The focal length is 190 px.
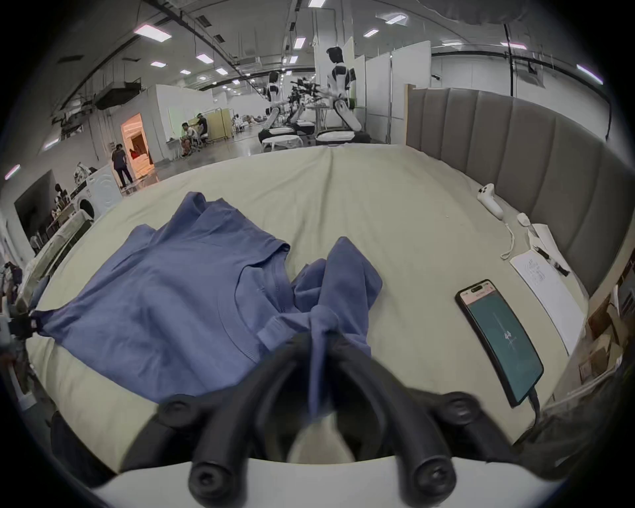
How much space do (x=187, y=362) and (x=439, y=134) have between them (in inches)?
40.05

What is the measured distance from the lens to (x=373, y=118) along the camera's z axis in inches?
118.01

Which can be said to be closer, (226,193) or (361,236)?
(361,236)

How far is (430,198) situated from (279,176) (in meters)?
0.41

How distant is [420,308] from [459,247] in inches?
5.93

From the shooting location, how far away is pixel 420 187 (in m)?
0.42

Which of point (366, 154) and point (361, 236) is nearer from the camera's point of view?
point (361, 236)

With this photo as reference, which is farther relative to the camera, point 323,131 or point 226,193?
point 323,131

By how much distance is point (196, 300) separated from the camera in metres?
0.17

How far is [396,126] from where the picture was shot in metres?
2.43

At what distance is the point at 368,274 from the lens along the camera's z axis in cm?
18.4

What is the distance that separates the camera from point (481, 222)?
29.8 centimetres

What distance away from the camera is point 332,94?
1.68 meters

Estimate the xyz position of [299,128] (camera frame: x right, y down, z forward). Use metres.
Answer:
(-0.443, -3.068, 3.927)

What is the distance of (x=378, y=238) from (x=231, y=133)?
806.5 cm

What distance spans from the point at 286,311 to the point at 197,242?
0.612 feet

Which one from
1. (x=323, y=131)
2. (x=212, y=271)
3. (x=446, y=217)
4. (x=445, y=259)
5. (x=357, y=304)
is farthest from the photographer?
(x=323, y=131)

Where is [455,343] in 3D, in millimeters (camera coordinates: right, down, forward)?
(142, 92, 146)

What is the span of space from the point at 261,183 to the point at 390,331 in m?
0.48

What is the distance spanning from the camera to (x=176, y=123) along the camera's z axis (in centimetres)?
449.4

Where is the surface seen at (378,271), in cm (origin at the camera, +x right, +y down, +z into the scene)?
(7.7, 2.2, 22.9)

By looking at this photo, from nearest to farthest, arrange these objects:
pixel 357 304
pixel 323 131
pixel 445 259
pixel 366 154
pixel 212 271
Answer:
pixel 357 304
pixel 212 271
pixel 445 259
pixel 366 154
pixel 323 131

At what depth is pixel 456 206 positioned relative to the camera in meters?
0.35
